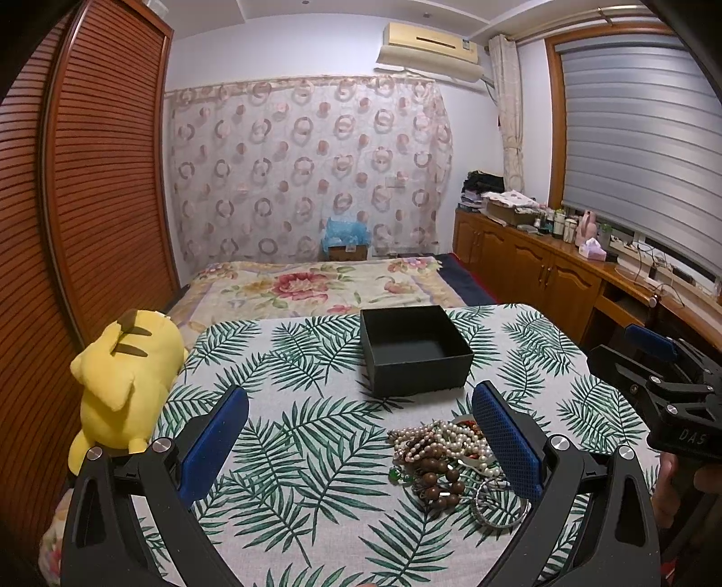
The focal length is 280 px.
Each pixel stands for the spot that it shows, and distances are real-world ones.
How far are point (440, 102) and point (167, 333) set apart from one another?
2438mm

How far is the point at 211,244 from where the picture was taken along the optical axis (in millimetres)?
2017

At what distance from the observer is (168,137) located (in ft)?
4.937

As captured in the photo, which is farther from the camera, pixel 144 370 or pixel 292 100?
pixel 292 100

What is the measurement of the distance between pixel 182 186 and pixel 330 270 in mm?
1510

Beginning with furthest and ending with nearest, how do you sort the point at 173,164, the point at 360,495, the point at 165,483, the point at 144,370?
1. the point at 173,164
2. the point at 144,370
3. the point at 360,495
4. the point at 165,483

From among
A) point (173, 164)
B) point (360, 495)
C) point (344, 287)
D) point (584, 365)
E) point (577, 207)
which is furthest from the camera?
point (173, 164)

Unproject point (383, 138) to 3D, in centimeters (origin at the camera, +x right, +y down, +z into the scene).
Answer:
(17.9, -133.3, 189.8)

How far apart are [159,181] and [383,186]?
1655 mm

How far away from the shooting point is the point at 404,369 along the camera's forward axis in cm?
31.5

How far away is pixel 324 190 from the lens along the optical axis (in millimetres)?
2036

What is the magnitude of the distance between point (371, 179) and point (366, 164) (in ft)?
0.416

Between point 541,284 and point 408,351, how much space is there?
1.411 meters

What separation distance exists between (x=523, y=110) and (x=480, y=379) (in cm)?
242.5

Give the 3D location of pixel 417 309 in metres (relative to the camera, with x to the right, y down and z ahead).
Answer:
(0.089, 0.003, 0.428)

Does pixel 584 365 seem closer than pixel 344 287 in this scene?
Yes

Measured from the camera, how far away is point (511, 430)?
0.247ft

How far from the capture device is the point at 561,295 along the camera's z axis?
1.244m

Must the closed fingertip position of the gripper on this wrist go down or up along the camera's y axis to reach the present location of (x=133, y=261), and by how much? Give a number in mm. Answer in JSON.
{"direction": "up", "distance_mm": 214}

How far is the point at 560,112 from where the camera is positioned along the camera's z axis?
4.078ft

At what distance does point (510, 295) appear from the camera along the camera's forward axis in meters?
1.702

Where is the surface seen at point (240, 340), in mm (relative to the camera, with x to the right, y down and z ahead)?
(-203, 55, 437)

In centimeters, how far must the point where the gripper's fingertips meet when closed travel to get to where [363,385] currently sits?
23.7

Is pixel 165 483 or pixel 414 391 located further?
pixel 414 391

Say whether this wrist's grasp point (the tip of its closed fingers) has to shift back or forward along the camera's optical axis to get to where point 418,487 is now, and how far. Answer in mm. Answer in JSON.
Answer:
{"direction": "forward", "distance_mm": 91}

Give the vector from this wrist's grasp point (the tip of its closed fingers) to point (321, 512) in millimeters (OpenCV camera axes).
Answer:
(-35, 153, 73)

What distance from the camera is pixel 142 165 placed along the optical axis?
2.570 ft
